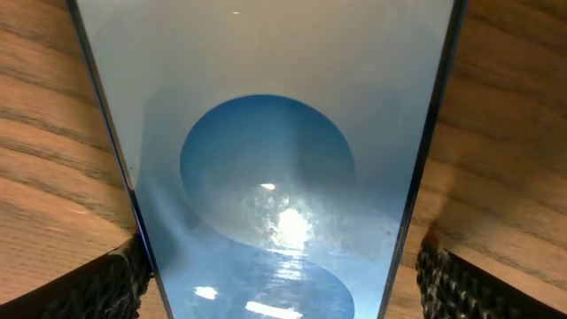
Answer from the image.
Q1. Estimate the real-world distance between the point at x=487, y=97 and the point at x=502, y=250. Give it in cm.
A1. About 5.5 centimeters apart.

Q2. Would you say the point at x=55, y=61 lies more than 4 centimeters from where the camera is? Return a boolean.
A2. True

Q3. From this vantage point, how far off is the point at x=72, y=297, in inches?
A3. About 2.6 inches.

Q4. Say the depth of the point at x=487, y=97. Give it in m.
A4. About 0.069 meters from the camera.

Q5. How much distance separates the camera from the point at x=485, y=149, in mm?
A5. I'd estimate 76 millimeters.

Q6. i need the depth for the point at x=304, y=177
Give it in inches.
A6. I'd estimate 2.8 inches.

